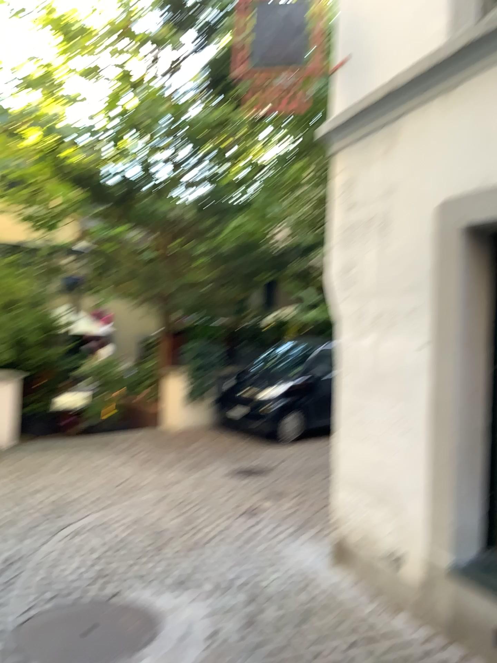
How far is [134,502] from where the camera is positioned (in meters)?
4.81

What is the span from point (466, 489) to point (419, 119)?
195cm

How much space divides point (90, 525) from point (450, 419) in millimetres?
2893

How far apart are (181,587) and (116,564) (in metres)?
0.57

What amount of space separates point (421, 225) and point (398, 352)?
708mm

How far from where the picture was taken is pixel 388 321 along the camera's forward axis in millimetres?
3219

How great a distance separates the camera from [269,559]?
141 inches

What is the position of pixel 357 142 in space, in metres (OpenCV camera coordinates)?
(0.71, -1.17, 3.57)

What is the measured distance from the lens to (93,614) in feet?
9.51

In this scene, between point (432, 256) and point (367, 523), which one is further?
point (367, 523)

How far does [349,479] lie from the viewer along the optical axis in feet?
11.6

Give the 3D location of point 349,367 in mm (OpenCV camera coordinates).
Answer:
(655, 279, 3553)

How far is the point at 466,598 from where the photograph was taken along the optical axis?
2564 millimetres

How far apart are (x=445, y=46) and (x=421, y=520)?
7.83 feet

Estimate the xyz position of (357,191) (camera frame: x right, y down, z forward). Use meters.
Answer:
(0.71, -0.86, 3.57)

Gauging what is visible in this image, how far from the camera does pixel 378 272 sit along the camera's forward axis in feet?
10.9

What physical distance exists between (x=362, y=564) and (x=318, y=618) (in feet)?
2.23

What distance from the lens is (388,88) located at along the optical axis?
3.18m

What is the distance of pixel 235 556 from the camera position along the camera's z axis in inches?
143
